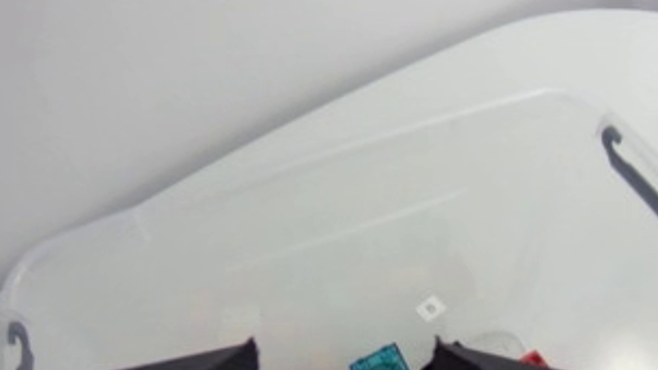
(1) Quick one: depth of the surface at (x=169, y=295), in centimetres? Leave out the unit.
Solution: 20.6
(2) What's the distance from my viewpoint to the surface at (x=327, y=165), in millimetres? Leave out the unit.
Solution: 203
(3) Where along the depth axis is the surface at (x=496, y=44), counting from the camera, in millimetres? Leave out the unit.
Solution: 591
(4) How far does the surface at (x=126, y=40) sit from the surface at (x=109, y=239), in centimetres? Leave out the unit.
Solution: 26.9
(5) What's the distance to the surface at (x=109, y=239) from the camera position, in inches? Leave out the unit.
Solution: 7.5
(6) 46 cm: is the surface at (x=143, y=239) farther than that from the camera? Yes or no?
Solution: No.
